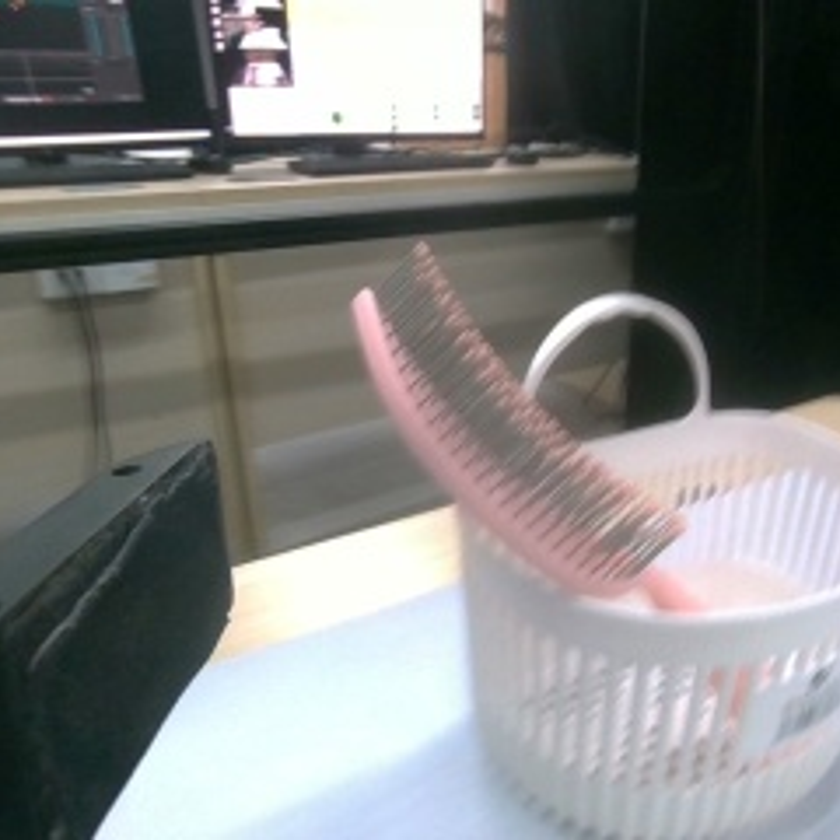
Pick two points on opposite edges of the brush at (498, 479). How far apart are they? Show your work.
True size ≈ 3.5 cm
Endpoints: (462, 514), (556, 425)
Apparent size = √((556 − 462)² + (514 − 425)²) = 129 px
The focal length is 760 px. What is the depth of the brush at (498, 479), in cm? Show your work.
Distance = focal length × true size ÷ apparent size = 760 × 3.5 ÷ 129 = 20.6 cm
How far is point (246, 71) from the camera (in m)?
1.51
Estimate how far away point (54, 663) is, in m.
0.06
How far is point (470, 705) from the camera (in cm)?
30.4
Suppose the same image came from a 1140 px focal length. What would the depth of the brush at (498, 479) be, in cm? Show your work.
Distance = focal length × true size ÷ apparent size = 1140 × 3.5 ÷ 129 = 30.9 cm
